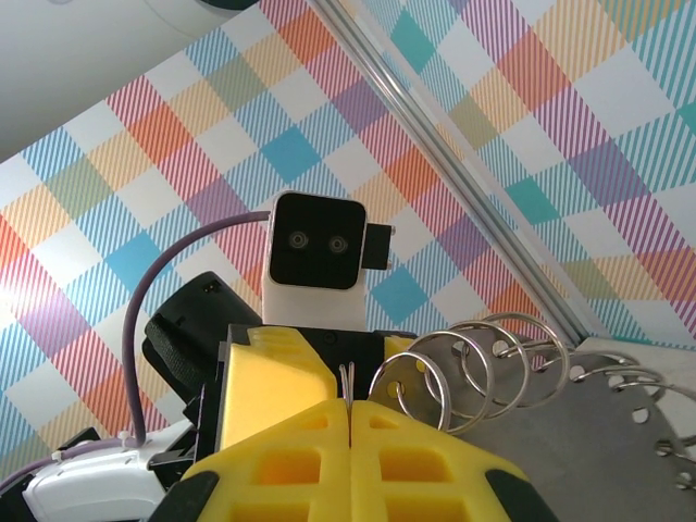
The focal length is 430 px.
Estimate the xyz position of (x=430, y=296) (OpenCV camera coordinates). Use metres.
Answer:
(0.175, 0.068, 0.860)

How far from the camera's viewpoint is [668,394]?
1.942ft

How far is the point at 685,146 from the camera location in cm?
47.2

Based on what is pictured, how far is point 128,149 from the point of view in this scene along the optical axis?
2.592 feet

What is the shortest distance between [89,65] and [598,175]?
7.897 feet

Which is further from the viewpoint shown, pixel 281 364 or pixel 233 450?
pixel 281 364

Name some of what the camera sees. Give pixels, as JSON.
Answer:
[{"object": "keyring", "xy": [643, 383]}]

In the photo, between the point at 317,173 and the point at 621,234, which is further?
the point at 317,173

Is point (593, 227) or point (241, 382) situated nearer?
point (241, 382)

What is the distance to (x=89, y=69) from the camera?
2.15m

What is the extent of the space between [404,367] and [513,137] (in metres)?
0.64

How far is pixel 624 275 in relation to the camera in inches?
26.80

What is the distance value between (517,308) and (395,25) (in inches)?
23.57

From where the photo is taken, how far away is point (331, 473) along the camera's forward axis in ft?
0.21

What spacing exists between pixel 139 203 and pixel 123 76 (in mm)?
1966

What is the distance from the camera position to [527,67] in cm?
58.1

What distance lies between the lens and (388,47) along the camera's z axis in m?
0.81

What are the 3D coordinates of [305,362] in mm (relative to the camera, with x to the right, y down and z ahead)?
(-10, 28, 118)
